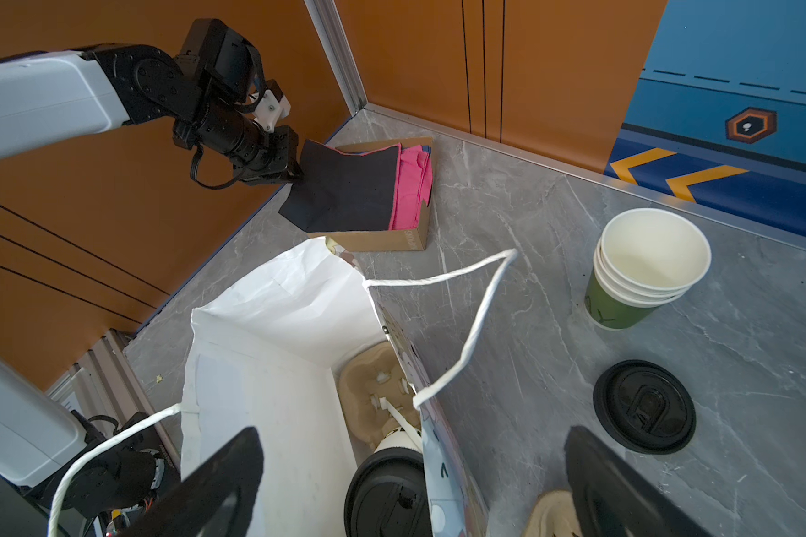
the lidded cup @ x=387, y=495 height off gripper centerline, wrist view:
0.163 meters down
L/R of the lidded cup @ x=387, y=495 w.r.t. gripper:
left
claw tip to the cardboard box @ x=378, y=240 distance:
0.438 meters
TCP to the bag @ x=288, y=304 along tool axis:
0.162 meters
jaw tips to the lidded cup @ x=387, y=495 forward along the gripper's axis:
0.076 meters
the bag @ x=288, y=304 lateral side relative to the gripper:
left
